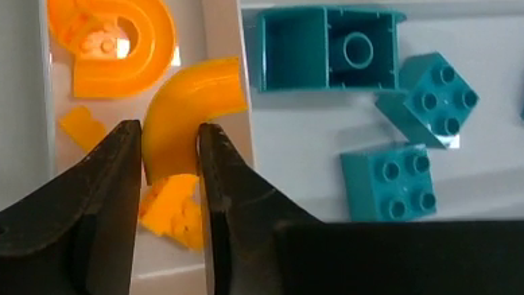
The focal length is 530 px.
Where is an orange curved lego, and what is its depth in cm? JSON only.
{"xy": [205, 90], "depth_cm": 14.3}
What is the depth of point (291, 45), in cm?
20.2
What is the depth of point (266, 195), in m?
0.09
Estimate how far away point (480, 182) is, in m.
0.26
